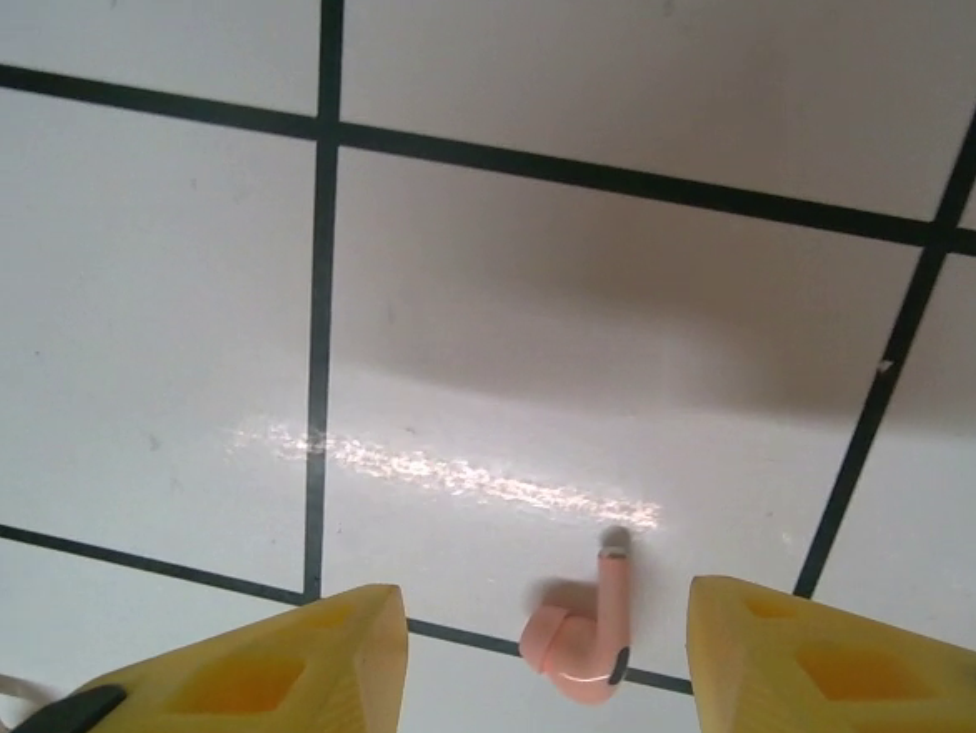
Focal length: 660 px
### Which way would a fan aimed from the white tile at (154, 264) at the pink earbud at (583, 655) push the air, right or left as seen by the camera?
right

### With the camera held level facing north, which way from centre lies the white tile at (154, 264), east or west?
west

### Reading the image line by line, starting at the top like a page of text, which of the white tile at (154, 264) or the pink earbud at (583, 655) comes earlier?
the white tile

